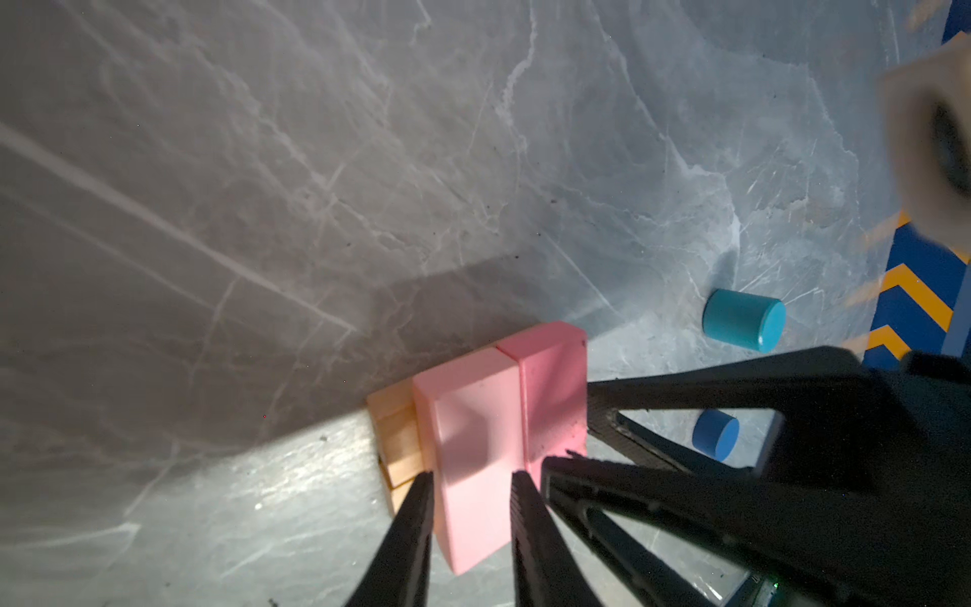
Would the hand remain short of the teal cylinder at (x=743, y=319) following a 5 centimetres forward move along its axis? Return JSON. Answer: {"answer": true}
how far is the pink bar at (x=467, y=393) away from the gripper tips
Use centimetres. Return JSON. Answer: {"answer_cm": 2.6}
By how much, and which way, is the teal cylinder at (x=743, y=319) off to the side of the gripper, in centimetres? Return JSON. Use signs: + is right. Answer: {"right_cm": 15.5}
